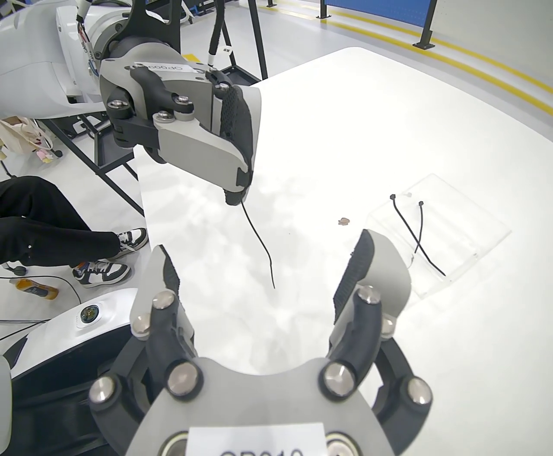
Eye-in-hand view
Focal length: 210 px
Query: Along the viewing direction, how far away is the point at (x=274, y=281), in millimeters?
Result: Close to 233 mm.
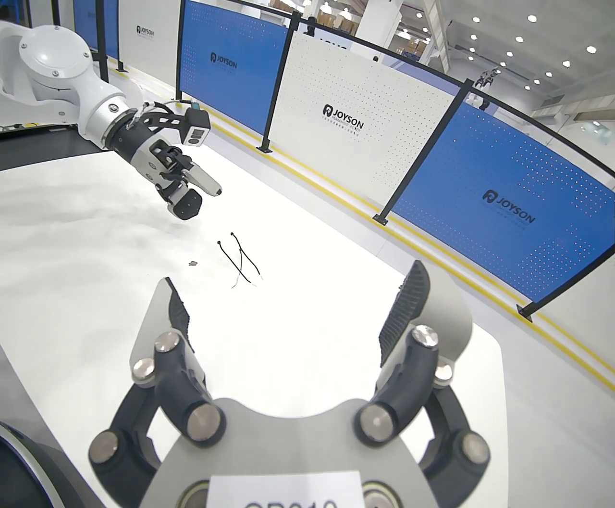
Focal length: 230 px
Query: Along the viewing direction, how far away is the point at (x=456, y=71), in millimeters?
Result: Close to 4457 mm.
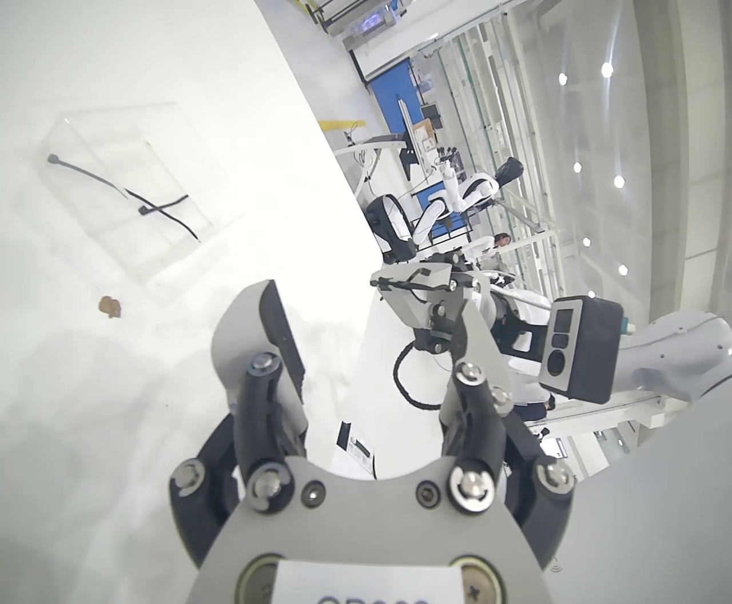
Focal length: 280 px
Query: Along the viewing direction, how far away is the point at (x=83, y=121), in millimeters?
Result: Close to 168 mm.
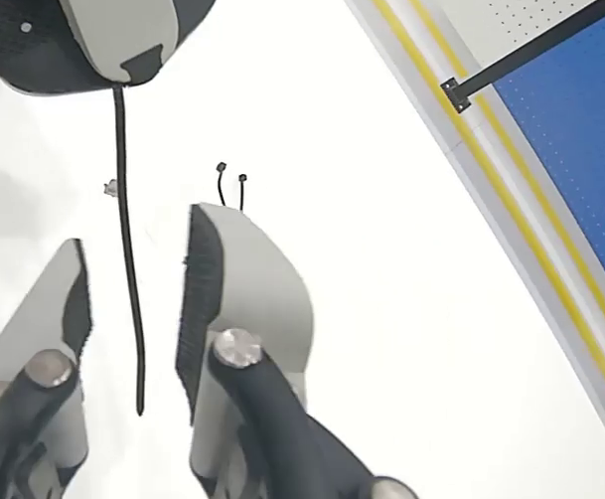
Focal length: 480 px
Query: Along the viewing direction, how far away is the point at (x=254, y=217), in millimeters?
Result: Close to 327 mm.
